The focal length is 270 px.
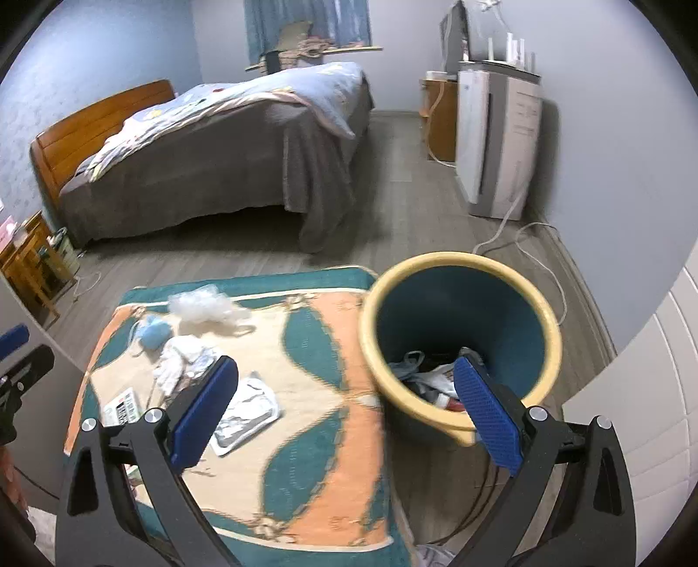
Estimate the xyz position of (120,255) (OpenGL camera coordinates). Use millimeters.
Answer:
(-1183, 158, -1036)

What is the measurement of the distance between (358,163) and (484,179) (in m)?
0.804

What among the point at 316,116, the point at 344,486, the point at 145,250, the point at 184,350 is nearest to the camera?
the point at 344,486

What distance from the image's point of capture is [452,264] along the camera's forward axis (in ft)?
1.236

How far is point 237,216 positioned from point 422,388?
102.2 cm

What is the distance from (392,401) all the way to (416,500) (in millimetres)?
282

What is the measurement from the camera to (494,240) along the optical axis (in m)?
0.822

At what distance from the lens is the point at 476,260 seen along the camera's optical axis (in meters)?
0.366

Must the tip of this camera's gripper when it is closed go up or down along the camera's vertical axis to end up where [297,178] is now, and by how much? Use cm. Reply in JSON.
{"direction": "up", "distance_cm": 33.7}

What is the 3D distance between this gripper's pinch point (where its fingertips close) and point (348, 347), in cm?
18.9

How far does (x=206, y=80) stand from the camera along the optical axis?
7.941 ft

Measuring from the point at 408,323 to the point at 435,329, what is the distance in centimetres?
6.6

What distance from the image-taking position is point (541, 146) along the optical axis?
69.5 centimetres

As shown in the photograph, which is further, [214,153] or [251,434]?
[214,153]

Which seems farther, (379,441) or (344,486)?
(379,441)

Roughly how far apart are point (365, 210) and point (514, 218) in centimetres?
60.9

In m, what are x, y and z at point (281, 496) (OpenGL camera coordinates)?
(-0.061, -0.202, -0.193)

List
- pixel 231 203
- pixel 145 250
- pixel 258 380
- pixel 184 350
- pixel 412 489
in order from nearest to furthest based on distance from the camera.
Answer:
pixel 258 380 → pixel 184 350 → pixel 412 489 → pixel 231 203 → pixel 145 250

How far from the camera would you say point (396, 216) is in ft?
3.161

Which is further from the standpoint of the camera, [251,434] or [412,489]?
[412,489]

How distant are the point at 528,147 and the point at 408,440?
970 millimetres

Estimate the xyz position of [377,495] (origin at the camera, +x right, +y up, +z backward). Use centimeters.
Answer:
(3.0, -19.6, -19.4)

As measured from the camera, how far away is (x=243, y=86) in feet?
2.195

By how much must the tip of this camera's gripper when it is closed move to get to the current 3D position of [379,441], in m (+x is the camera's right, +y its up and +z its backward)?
(0.034, -0.121, -0.109)

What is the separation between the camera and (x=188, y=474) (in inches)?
8.24

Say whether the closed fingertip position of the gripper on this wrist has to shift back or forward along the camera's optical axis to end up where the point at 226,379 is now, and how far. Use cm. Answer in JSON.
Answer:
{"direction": "back", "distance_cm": 3.4}

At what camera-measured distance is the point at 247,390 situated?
0.930 feet
